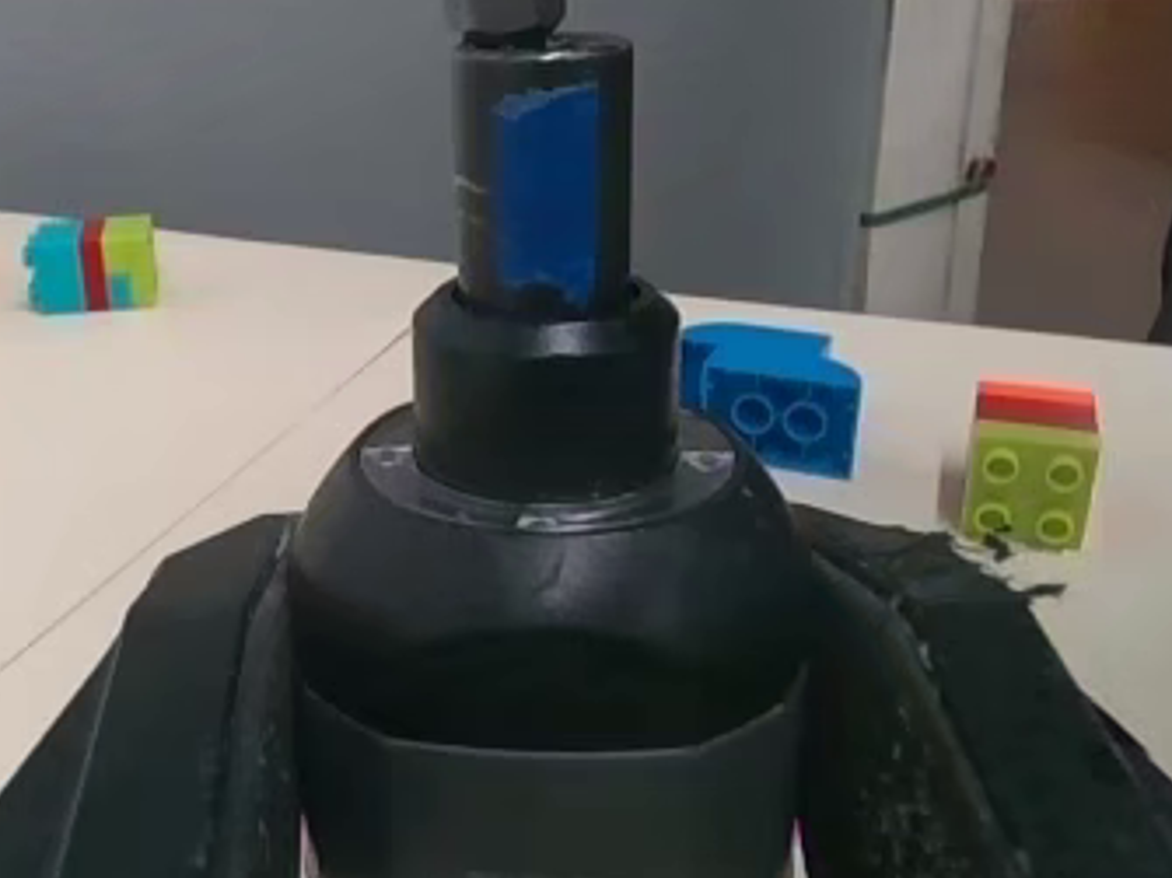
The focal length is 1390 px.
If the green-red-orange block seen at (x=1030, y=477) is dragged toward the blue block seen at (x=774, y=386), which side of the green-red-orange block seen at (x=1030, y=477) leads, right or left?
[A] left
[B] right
A
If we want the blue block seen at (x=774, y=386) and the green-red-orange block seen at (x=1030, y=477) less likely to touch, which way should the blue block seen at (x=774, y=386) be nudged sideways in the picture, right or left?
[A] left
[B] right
A
